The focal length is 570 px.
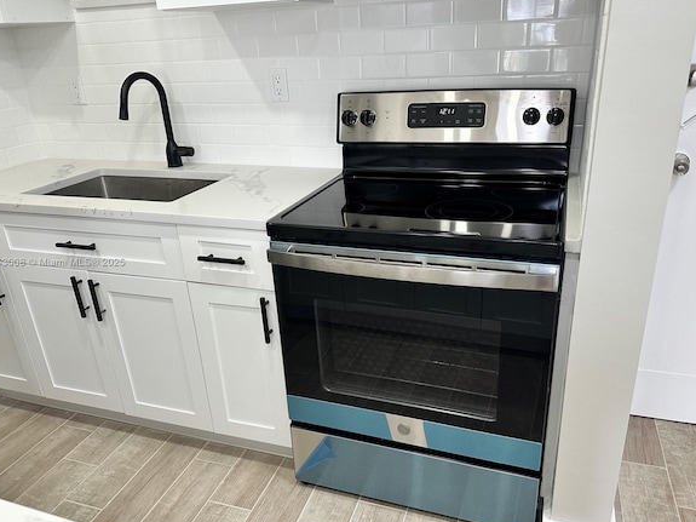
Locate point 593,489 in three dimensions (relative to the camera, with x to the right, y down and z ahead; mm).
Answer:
(633, 589, 1463)

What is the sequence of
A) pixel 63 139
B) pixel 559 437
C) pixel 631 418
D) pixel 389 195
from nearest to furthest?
pixel 559 437, pixel 389 195, pixel 631 418, pixel 63 139

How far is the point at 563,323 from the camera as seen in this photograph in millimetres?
1383

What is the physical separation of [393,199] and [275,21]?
32.1 inches

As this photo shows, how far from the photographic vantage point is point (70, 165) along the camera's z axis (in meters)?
2.42

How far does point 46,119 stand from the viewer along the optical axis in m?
2.52

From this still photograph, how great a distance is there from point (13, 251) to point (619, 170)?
1921 mm

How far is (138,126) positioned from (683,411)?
2.37 metres

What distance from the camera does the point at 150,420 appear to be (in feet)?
7.03

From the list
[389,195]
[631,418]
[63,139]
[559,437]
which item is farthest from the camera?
[63,139]

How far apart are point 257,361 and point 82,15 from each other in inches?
61.3

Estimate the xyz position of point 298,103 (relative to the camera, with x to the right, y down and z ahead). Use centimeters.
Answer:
(-18, -57, 207)

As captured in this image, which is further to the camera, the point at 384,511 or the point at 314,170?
the point at 314,170

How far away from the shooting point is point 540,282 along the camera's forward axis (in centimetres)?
129

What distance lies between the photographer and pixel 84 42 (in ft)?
7.58

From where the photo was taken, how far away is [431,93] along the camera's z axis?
179cm

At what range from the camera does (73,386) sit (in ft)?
7.12

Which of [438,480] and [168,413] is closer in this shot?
[438,480]

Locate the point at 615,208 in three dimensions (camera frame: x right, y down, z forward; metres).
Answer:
(0.55, -0.11, 1.18)

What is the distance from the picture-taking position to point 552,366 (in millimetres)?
1434

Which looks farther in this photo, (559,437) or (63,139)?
(63,139)

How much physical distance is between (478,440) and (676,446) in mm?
914

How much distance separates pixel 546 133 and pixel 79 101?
74.4 inches
